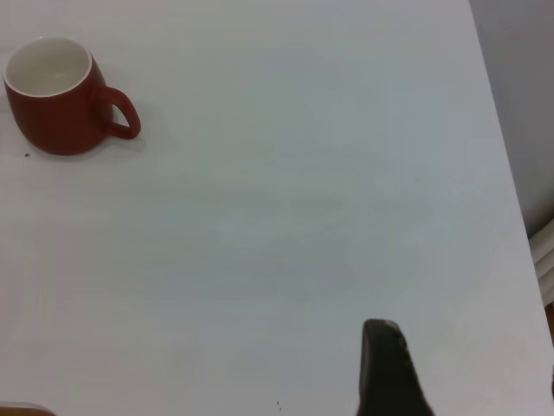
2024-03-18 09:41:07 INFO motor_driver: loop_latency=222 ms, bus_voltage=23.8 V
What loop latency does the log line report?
222 ms
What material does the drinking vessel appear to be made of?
Glazed ceramic
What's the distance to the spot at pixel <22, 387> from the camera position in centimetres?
I'd say 43.2 cm.
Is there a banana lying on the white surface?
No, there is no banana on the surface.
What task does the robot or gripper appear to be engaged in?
Possibly approaching a mug
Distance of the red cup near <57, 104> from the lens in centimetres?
It's 47.9 cm away.
